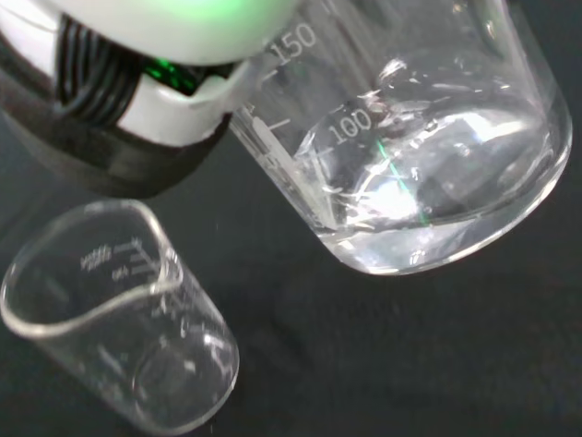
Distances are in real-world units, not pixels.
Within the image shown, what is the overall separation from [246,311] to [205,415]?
6.0 centimetres

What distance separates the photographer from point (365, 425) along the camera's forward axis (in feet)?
0.82

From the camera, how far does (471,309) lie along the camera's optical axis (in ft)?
0.90

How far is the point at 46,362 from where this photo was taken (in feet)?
1.08

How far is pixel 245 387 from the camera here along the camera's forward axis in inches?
11.01

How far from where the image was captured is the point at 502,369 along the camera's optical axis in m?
0.25

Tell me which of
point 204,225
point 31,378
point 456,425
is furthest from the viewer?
point 204,225

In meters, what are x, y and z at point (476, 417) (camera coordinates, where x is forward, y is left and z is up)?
(0.239, -0.078, -0.084)

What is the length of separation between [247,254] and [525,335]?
160mm

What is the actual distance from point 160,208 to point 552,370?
263 mm

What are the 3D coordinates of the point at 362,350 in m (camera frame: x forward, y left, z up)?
(0.276, -0.035, -0.065)

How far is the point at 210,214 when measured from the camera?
0.38m

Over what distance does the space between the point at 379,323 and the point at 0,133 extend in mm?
429

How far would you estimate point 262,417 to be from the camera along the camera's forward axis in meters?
0.27

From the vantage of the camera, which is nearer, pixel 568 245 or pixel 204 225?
pixel 568 245

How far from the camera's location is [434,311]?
279 millimetres

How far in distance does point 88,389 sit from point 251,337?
9.4 centimetres

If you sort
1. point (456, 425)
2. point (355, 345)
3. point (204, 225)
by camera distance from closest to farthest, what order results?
point (456, 425) → point (355, 345) → point (204, 225)

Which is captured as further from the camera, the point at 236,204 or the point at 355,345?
the point at 236,204

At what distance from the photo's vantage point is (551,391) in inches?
9.36

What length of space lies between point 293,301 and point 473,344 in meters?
0.10

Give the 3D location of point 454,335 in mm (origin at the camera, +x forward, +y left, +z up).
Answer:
(267, -77, -56)

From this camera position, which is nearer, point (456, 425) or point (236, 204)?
point (456, 425)
